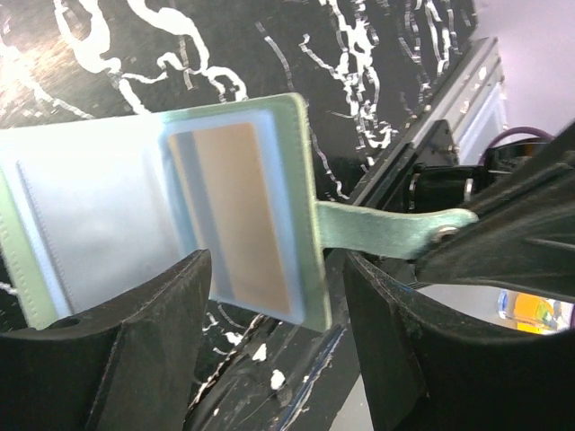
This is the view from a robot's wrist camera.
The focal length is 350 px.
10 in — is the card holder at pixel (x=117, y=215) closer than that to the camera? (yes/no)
yes
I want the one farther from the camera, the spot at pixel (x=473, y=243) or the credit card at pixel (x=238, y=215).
credit card at pixel (x=238, y=215)
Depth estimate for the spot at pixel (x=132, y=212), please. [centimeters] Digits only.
17.6
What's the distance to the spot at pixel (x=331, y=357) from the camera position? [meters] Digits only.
0.294
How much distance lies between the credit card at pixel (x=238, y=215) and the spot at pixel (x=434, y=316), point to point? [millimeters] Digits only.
95
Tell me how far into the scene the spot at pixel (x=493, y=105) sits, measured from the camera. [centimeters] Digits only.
50.0
